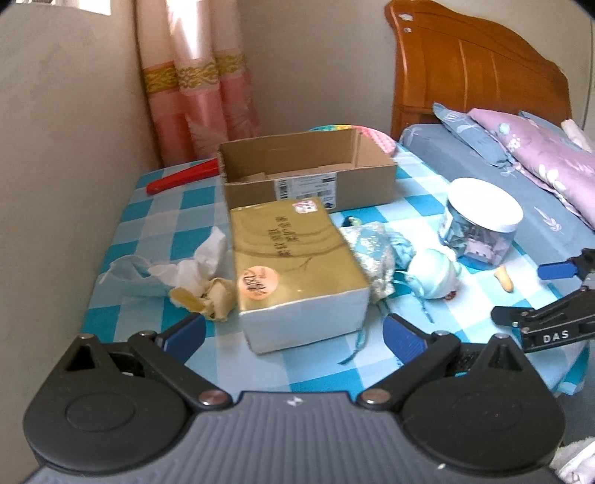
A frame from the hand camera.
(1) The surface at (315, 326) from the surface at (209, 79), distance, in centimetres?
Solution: 50.5 cm
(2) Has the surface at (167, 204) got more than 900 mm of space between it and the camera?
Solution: No
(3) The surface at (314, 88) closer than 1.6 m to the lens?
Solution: Yes
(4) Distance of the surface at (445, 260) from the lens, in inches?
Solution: 8.8 in
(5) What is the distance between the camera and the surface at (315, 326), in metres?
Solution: 0.204 m
